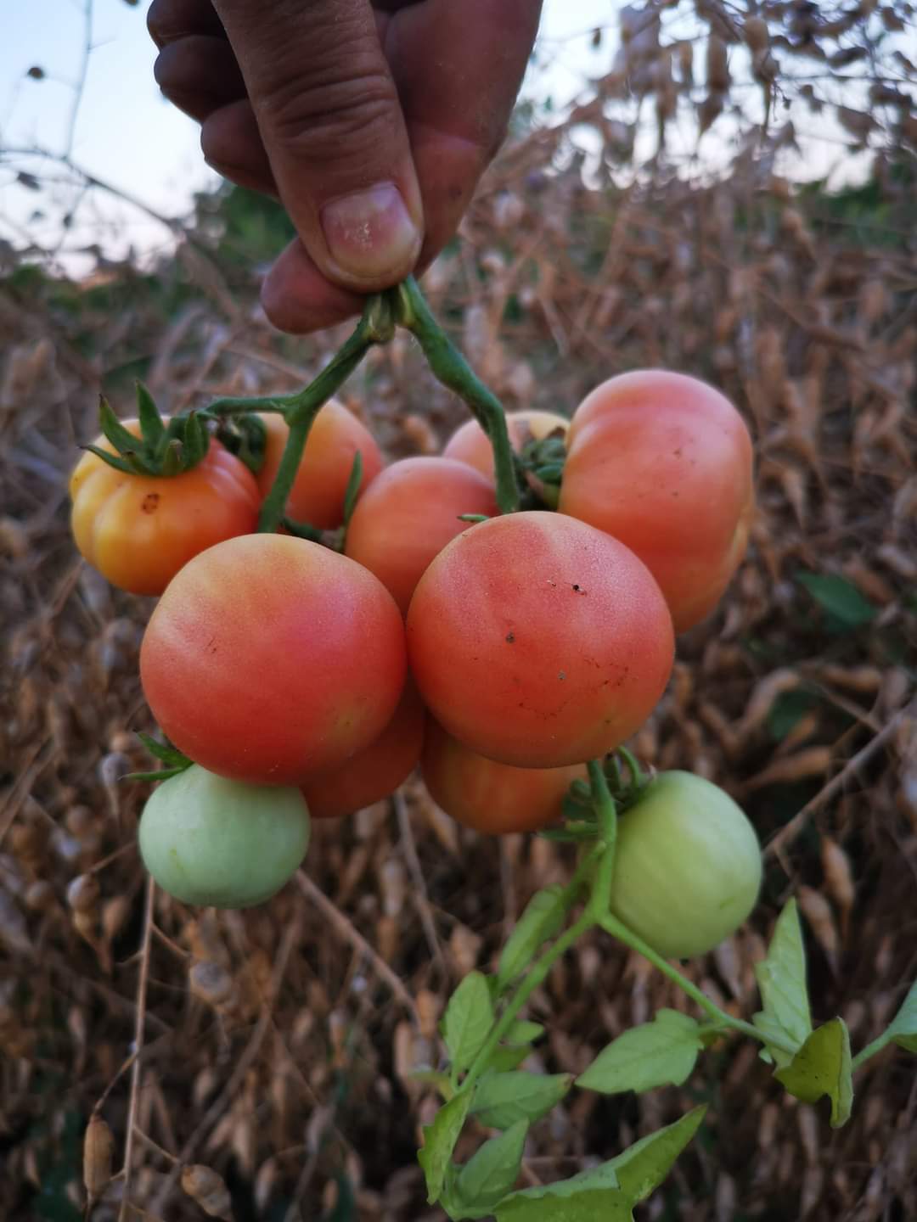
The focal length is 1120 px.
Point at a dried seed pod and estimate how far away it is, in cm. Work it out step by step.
Position in the image: (97, 1156)
Opposite edges: (93, 1200), (98, 1113)
Size in pixels = sqrt((98 - 93)^2 + (1200 - 1113)^2) = 87 px
Actual size: about 2.6 cm
Depth = focal length * actual size / size in pixels = 1120 * 2.6 / 87 = 33.5 cm
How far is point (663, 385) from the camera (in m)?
0.29
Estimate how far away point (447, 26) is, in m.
0.32
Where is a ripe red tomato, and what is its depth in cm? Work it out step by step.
Position in the image: (272, 658)
Opposite edges: (141, 674), (402, 644)
Size in pixels = sqrt((402 - 141)^2 + (674 - 644)^2) = 263 px
Actual size: about 5.6 cm
Depth = focal length * actual size / size in pixels = 1120 * 5.6 / 263 = 23.8 cm
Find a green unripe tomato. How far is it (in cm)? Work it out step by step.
Position in the image: (685, 866)
Opposite edges: (680, 958), (689, 772)
Size in pixels = sqrt((689 - 680)^2 + (958 - 772)^2) = 186 px
Actual size: about 4.7 cm
Depth = focal length * actual size / size in pixels = 1120 * 4.7 / 186 = 28.3 cm
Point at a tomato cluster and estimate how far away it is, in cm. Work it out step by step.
Position in the image: (419, 621)
Opposite edges: (149, 704), (751, 504)
Size in pixels = sqrt((751 - 149)^2 + (704 - 504)^2) = 634 px
Actual size: about 14.5 cm
Depth = focal length * actual size / size in pixels = 1120 * 14.5 / 634 = 25.6 cm
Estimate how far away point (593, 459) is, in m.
0.28
